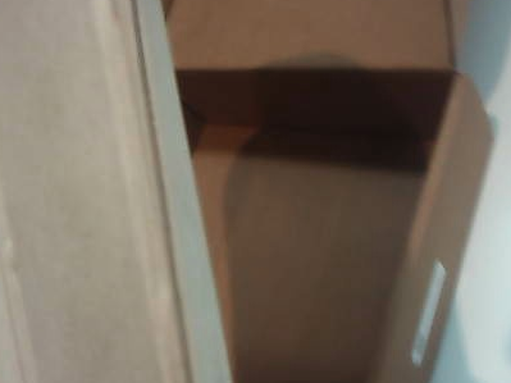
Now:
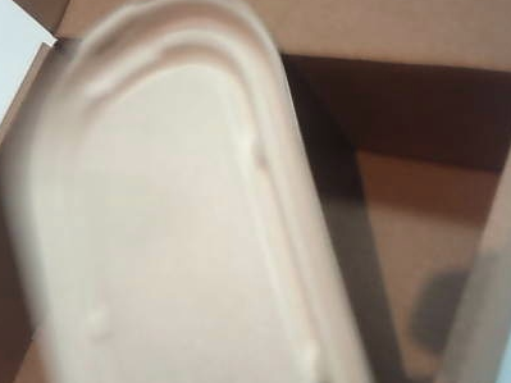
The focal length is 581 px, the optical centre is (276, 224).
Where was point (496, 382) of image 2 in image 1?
[455, 275]
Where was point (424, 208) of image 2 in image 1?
[407, 171]
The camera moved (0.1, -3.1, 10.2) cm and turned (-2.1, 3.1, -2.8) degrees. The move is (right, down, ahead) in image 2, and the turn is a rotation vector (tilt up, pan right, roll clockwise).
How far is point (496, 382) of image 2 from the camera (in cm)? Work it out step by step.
In image 1: (455, 275)
Lens distortion: small
Without the rotation = (455, 275) rotated by (2.1, -3.1, 2.8) degrees = (419, 261)
Disparity in y = 261 - 382 = -121 px
Pixels from centre = 261 - 224 = 37 px
Depth = (focal length * move down - pixels from centre * move ahead) / disparity = (581 * (-3.1) - 37 * 10.2) / (-121) = (-1801.1 - 377.4) / (-121) = -2178.5 / (-121) = 18.0 cm
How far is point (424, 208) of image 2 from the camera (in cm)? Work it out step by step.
In image 1: (407, 171)
Lens distortion: small
Without the rotation = (407, 171) rotated by (2.1, -3.1, 2.8) degrees = (378, 156)
Disparity in y = 156 - 208 = -52 px
Pixels from centre = 156 - 224 = -68 px
Depth = (focal length * move down - pixels from centre * move ahead) / disparity = (581 * (-3.1) - (-68) * 10.2) / (-52) = (-1801.1 - (-693.6)) / (-52) = -1107.5 / (-52) = 21.3 cm
